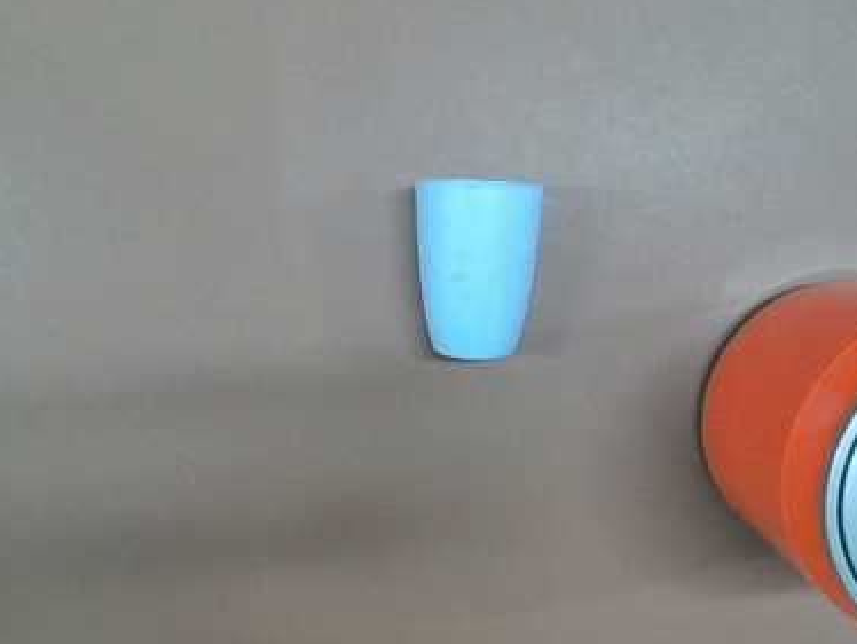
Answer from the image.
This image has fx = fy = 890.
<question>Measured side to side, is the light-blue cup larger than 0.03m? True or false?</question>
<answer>true</answer>
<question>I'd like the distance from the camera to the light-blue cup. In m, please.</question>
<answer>0.513m</answer>
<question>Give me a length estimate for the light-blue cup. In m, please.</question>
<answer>0.111m</answer>
